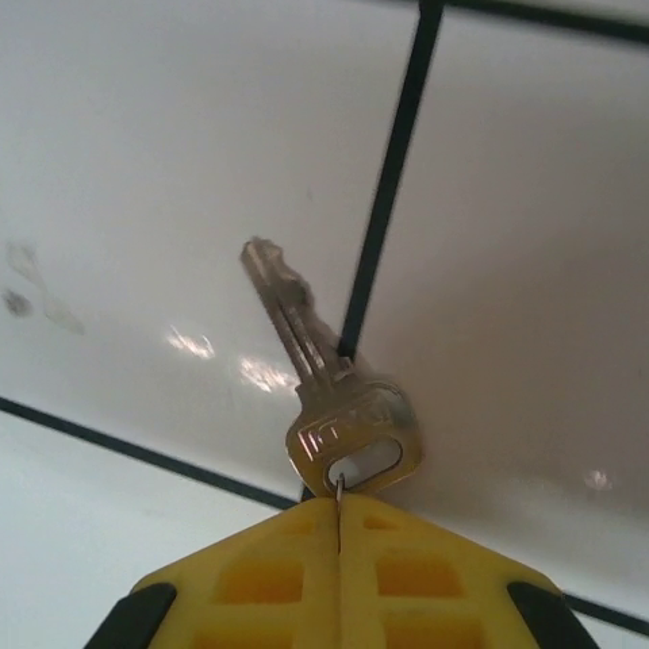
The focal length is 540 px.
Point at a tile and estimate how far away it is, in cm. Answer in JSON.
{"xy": [563, 318], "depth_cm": 9.3}
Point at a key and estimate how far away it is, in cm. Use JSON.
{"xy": [352, 431], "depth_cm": 10.4}
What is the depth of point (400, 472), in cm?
10.5
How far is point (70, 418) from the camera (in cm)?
12.4
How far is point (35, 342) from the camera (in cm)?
12.0
